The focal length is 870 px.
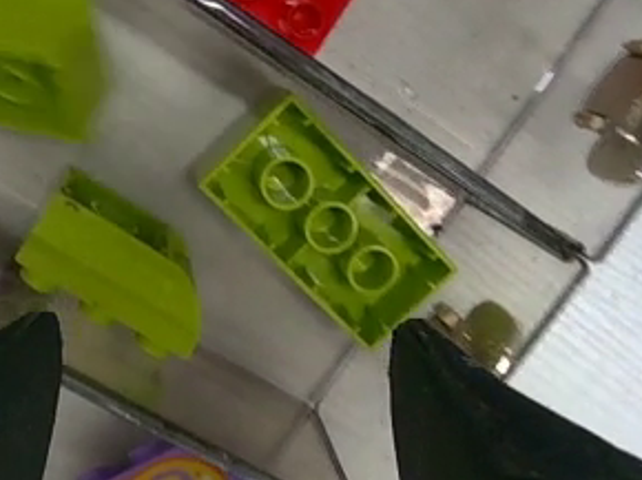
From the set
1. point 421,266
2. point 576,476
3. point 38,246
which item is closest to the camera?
point 576,476

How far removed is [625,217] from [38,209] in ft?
0.47

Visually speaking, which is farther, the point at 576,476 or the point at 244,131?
the point at 244,131

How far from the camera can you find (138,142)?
0.22 metres

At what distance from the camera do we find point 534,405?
0.344 feet

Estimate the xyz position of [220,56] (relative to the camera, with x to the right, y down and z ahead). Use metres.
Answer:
(-0.026, -0.047, 0.221)

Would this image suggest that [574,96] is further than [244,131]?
Yes

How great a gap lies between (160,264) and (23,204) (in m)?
0.05

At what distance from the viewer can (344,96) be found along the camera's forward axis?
0.564ft

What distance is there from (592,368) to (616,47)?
100 mm

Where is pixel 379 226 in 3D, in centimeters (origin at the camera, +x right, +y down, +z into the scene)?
(1.5, -0.3, 22.3)

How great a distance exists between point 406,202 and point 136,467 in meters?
0.10

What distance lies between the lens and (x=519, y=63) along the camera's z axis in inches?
9.44

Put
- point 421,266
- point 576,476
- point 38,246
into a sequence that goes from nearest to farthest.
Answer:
point 576,476 < point 38,246 < point 421,266

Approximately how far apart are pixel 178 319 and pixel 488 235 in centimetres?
8.1

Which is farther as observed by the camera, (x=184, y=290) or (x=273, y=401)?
(x=273, y=401)

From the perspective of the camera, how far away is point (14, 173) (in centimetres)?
21.8

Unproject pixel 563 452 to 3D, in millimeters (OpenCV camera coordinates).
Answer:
(24, 22, 90)

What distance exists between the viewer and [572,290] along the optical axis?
0.18 metres

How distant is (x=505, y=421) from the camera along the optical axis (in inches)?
3.88

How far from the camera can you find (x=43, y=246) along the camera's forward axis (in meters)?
0.19

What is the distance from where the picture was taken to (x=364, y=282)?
0.22 metres

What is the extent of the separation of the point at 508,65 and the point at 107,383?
13.6 centimetres
